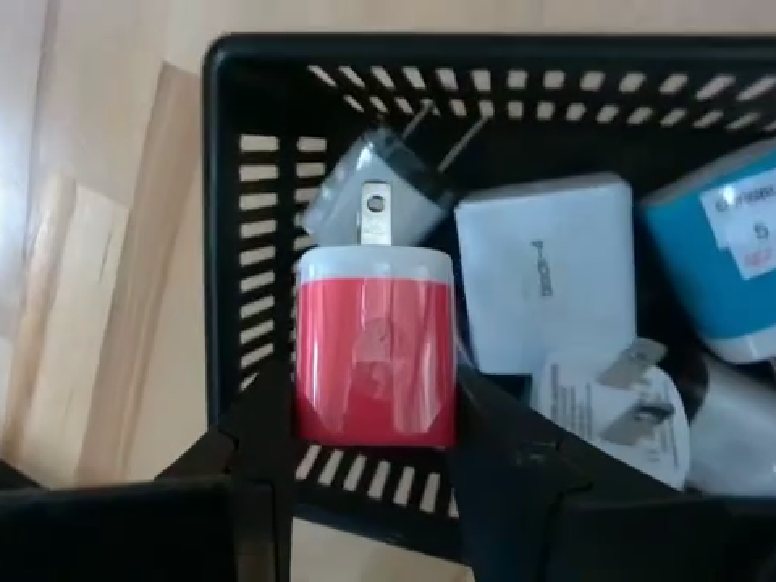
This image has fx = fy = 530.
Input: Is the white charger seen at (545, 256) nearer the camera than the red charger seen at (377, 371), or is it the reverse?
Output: the red charger
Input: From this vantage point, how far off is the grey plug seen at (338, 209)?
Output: around 12.6 cm
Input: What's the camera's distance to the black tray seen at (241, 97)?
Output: around 11.2 cm
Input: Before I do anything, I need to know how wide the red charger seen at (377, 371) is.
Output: around 2.8 cm
